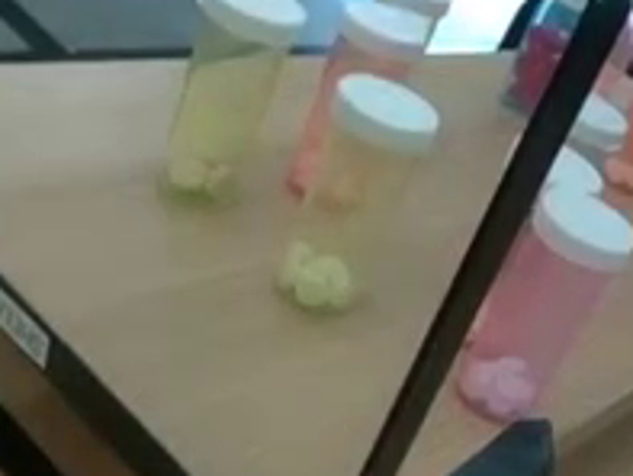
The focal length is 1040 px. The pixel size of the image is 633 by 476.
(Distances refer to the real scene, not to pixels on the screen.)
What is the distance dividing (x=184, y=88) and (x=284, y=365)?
92mm

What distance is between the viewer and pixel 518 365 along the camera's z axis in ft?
0.909

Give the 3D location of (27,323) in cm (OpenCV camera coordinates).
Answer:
(-6.5, 2.0, 26.7)

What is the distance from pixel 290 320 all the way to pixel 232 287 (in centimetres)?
1.8

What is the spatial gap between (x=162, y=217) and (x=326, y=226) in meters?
0.049

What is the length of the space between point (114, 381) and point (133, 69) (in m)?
0.153

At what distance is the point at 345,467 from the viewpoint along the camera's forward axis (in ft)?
0.807

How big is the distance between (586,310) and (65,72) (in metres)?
0.186

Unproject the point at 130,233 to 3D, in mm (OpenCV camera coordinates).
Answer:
(-47, -1, 301)

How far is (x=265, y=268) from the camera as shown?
0.308 metres

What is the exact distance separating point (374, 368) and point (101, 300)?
69 mm

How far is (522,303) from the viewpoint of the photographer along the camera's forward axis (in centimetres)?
26.8

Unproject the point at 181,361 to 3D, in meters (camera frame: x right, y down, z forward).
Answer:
(-0.030, 0.030, 0.265)

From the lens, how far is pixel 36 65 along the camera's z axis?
356 millimetres

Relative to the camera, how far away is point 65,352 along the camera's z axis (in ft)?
0.853

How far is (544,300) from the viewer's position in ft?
0.868

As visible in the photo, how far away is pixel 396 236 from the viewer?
1.128 feet

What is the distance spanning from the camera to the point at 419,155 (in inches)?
10.84
